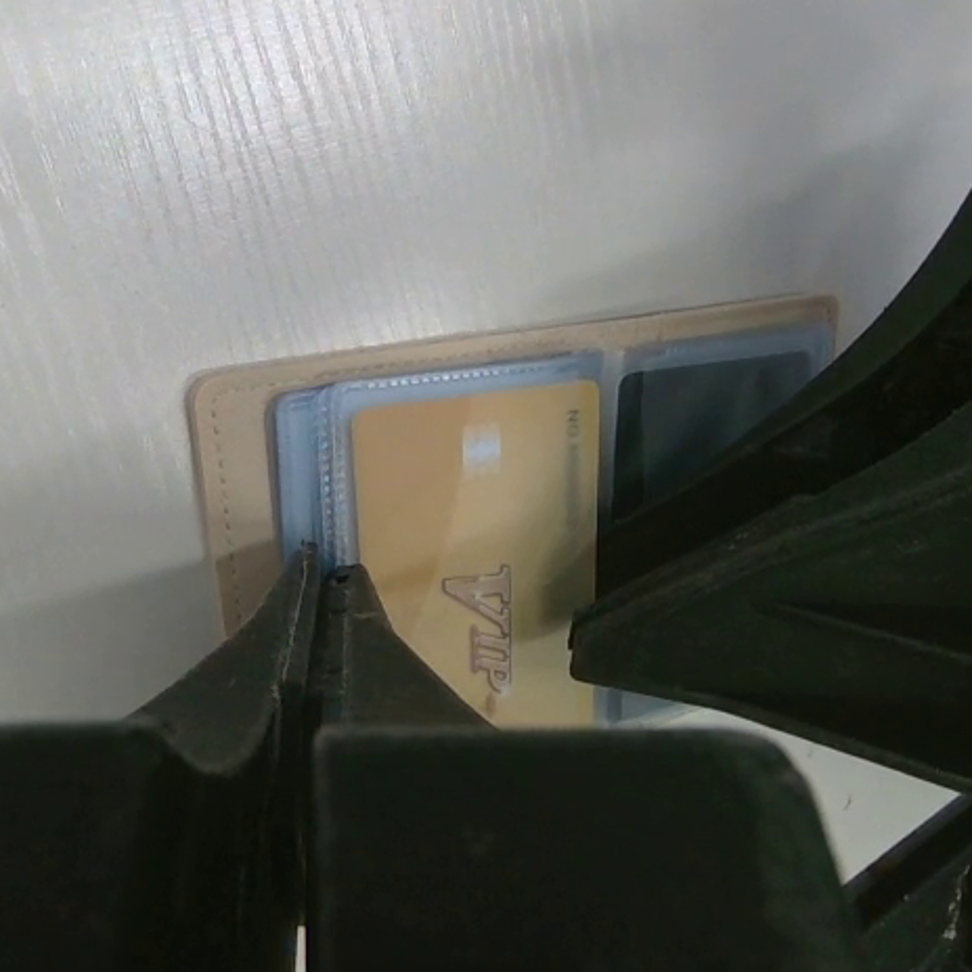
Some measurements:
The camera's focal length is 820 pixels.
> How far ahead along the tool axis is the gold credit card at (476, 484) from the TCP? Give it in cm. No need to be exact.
2 centimetres or so.
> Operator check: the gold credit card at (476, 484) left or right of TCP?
Right, no doubt.
